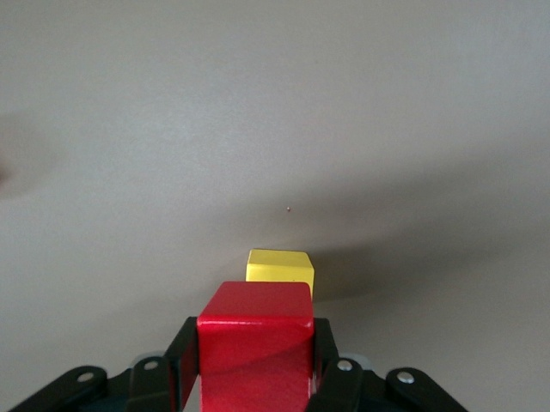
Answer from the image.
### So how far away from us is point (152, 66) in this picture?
Estimated at 0.270 m.

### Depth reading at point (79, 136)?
Somewhere near 0.275 m.

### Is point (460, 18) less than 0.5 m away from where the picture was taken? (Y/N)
Y

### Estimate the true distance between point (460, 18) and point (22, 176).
About 0.386 m.

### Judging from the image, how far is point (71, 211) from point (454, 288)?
Close to 0.344 m.

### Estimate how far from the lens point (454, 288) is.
Roughly 0.301 m.

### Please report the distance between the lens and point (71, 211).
The camera is 0.282 m from point (71, 211).

